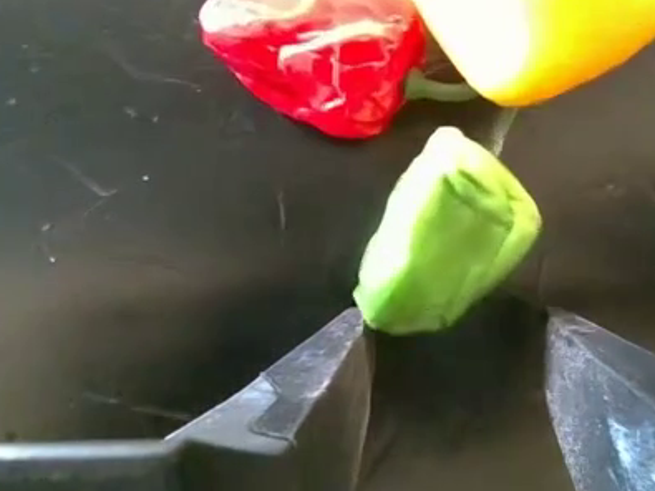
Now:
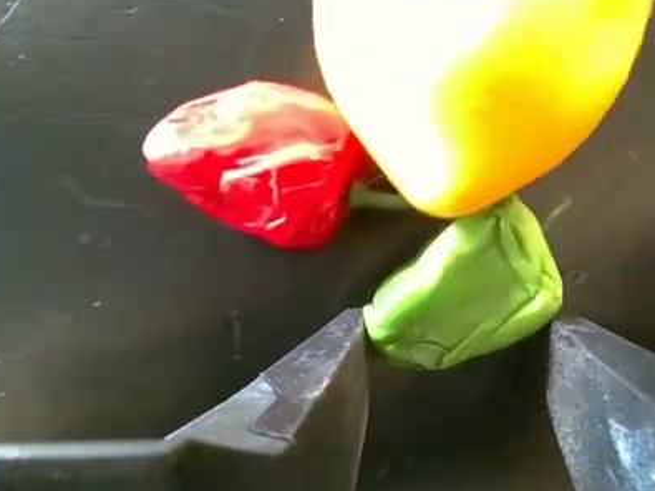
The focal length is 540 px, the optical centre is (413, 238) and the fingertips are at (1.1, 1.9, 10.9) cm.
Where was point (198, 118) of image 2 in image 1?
out of view
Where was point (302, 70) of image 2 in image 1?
out of view
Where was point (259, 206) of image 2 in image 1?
[318, 81]
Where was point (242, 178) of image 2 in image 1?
[303, 53]
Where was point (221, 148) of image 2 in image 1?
[281, 21]
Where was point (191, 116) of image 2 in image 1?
out of view
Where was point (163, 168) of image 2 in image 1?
[219, 40]
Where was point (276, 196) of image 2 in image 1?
[336, 71]
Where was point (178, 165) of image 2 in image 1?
[235, 37]
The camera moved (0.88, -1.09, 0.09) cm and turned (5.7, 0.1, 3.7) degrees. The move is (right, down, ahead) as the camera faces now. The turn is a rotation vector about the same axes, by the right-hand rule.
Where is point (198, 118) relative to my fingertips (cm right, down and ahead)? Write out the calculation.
In image 1: out of view, so can't triangulate
Depth ≈ 9.7 cm
Right of the camera = (x − centre x) × depth / focal length = (198 − 413) × 9.7 / 540 = -3.9 cm
Down from the camera = (y − centre y) × depth / focal length = (118 − 238) × 9.7 / 540 = -2.2 cm
From the fingertips = (right, down, depth) − fingertips = (-3.9, -2.2, 9.7) − (1.1, 1.9, 10.9) = (-5.0, -4.1, -1.2) cm
Between the fingers? no
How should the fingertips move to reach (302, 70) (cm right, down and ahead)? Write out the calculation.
In image 1: out of view, so can't triangulate
Depth ≈ 11.7 cm
Right of the camera = (x − centre x) × depth / focal length = (302 − 413) × 11.7 / 540 = -2.4 cm
Down from the camera = (y − centre y) × depth / focal length = (70 − 238) × 11.7 / 540 = -3.6 cm
From the fingertips = (right, down, depth) − fingertips = (-2.4, -3.6, 11.7) − (1.1, 1.9, 10.9) = (-3.5, -5.5, 0.8) cm
Between the fingers? no
